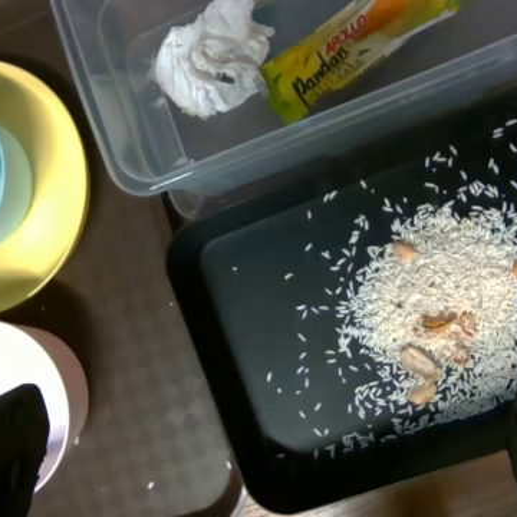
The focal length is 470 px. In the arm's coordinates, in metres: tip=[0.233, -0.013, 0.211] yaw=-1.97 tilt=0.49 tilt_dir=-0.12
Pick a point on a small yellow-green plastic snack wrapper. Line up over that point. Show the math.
Small yellow-green plastic snack wrapper: at (372, 26)
Going straight down, the gripper lands at: (321, 324)
Offset right in the picture: about 0.032 m
Offset up in the picture: about 0.188 m
Picture right, in the arm's axes = (cos(yaw), sin(yaw)) = (cos(-1.97), sin(-1.97)) = (-0.389, -0.921)
Picture up, in the arm's axes = (-sin(yaw), cos(yaw)) = (0.921, -0.389)
Move = offset right * picture right + offset up * picture up = 0.032 * (-0.389, -0.921) + 0.188 * (0.921, -0.389) = (0.161, -0.103) m
Goal = tip + move = (0.233, -0.013) + (0.161, -0.103) = (0.394, -0.116) m
Distance to move = sqrt(0.161^2 + (-0.103)^2) = 0.191 m
Already lined up (within 0.02 m)? 0.191 >= 0.02, so no
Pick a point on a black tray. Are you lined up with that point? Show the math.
Black tray: at (254, 237)
Going straight down, the gripper lands at: (321, 324)
Offset right in the picture: about -0.045 m
Offset up in the picture: about 0.058 m
Picture right, in the arm's axes = (cos(yaw), sin(yaw)) = (cos(-1.97), sin(-1.97)) = (-0.389, -0.921)
Picture up, in the arm's axes = (-sin(yaw), cos(yaw)) = (0.921, -0.389)
Move = offset right * picture right + offset up * picture up = -0.045 * (-0.389, -0.921) + 0.058 * (0.921, -0.389) = (0.071, 0.019) m
Goal = tip + move = (0.233, -0.013) + (0.071, 0.019) = (0.304, 0.006) m
Distance to move = sqrt(0.071^2 + 0.019^2) = 0.073 m
Lined up (within 0.02 m)? 0.073 >= 0.02, so no
